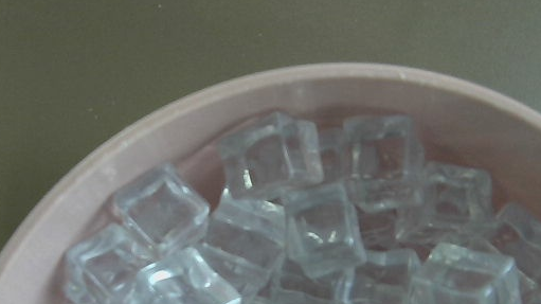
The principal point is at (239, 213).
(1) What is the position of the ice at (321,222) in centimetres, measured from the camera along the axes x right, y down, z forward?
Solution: (2.6, 0.3, 15.6)
